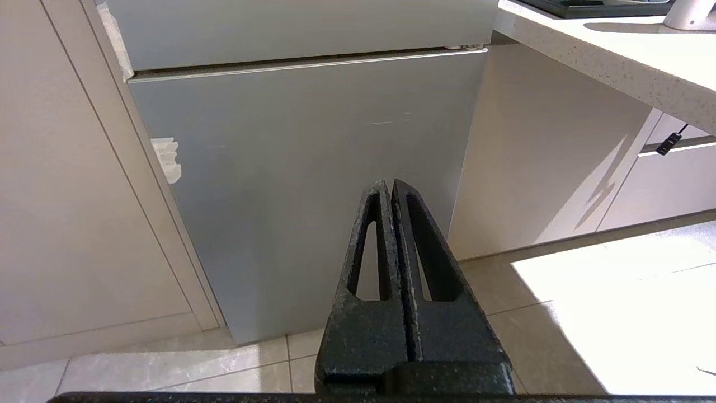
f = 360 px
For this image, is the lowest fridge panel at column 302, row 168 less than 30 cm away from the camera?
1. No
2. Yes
1.
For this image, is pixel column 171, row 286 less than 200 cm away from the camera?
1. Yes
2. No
1.
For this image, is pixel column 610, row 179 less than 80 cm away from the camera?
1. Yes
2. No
2.
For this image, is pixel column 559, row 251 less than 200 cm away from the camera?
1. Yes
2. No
1.
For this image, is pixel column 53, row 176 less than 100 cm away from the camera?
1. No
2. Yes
2.
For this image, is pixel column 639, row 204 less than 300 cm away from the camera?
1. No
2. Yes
2.
